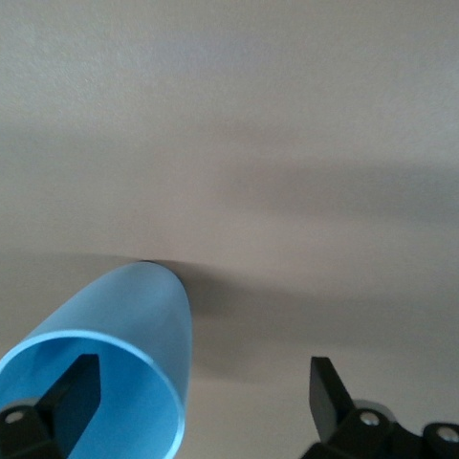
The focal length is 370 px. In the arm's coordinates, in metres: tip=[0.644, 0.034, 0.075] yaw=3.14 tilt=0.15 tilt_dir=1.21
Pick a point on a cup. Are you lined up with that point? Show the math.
Cup: pixel (129, 325)
Spot straight below the gripper: (221, 292)
Gap right in the image ≈ -0.030 m
Gap up in the image ≈ 0.025 m (measured in the arm's xy plane; from this camera angle, the point appears below the landing spot)
Image right, in the arm's axes = (cos(yaw), sin(yaw)) = (cos(3.14), sin(3.14)) = (-1.000, 0.002)
Image up, in the arm's axes = (-sin(yaw), cos(yaw)) = (-0.002, -1.000)
Move = gap right * image right + gap up * image up = -0.030 * (-1.000, 0.002) + 0.025 * (-0.002, -1.000) = (0.030, -0.025) m
Goal = tip + move = (0.644, 0.034) + (0.030, -0.025) = (0.674, 0.009) m
Length of the move = sqrt(0.030^2 + (-0.025)^2) = 0.039 m
Lined up (within 0.02 m)? 0.039 >= 0.02, so no
